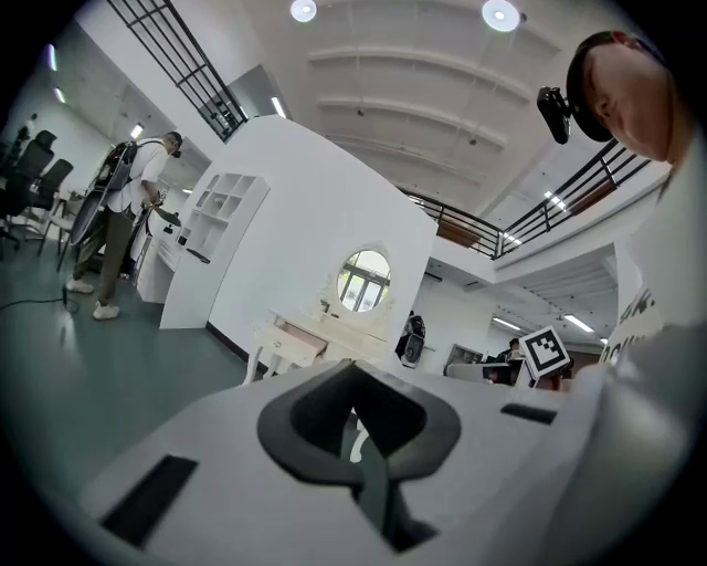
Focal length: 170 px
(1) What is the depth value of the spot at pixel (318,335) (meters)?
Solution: 1.031 meters.
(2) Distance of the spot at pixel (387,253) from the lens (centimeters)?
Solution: 150.6 centimeters.
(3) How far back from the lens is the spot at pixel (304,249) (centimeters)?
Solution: 163.0 centimeters.
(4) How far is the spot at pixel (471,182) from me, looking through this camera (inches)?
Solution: 187.0 inches.
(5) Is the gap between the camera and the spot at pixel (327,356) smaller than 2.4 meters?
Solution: Yes.
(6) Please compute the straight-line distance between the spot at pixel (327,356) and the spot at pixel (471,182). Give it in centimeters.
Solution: 704.7 centimeters.
